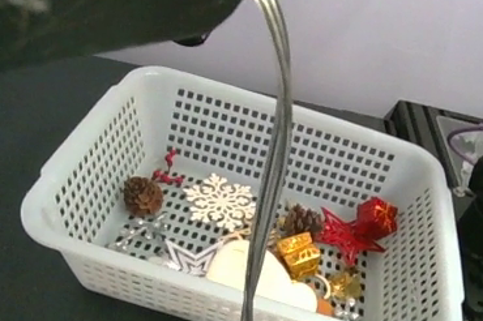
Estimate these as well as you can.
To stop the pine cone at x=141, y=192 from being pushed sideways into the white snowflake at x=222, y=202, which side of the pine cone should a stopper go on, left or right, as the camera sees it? right
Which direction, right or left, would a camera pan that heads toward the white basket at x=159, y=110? left
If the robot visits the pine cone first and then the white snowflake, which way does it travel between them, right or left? right
